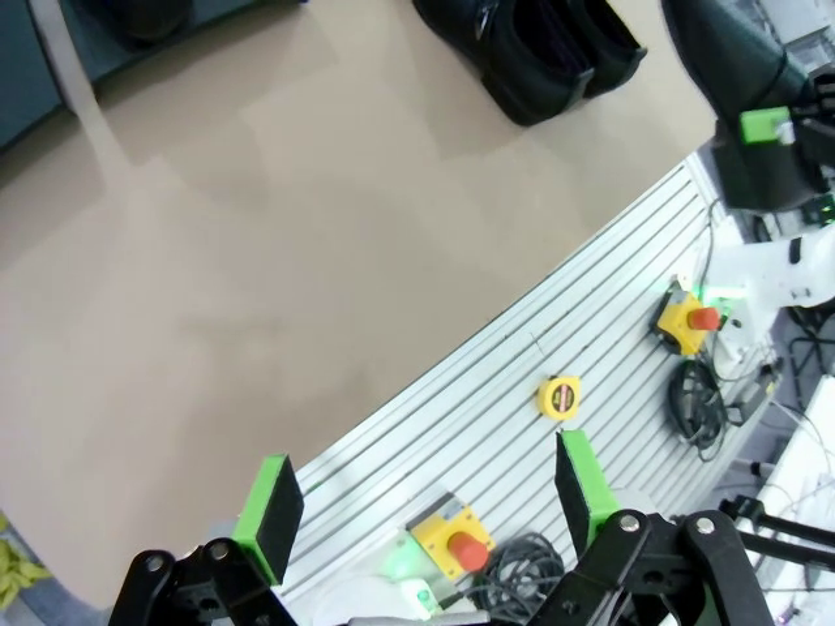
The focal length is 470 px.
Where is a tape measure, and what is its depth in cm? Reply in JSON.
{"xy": [557, 397], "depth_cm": 62.1}
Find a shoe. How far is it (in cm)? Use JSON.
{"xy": [519, 44], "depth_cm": 38.1}
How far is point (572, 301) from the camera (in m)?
0.656
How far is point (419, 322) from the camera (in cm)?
42.9
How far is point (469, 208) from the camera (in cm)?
44.9
